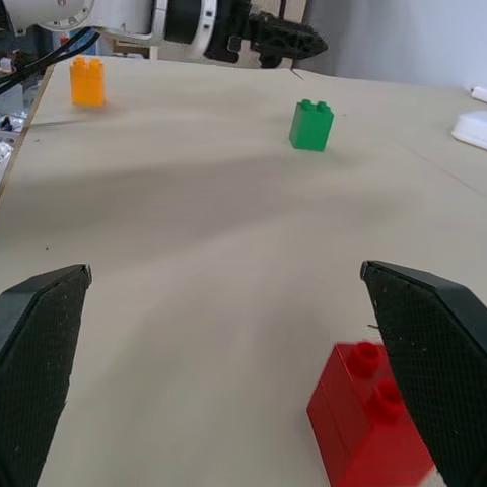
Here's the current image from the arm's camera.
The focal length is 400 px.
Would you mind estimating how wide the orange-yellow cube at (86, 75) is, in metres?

0.033 m

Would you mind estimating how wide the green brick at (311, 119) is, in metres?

0.037 m

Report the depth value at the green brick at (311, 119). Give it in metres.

0.393 m

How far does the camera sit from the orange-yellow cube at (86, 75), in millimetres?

416 mm

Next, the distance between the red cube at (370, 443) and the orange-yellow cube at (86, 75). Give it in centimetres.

41.9 cm

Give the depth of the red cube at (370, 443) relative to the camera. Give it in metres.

0.120 m

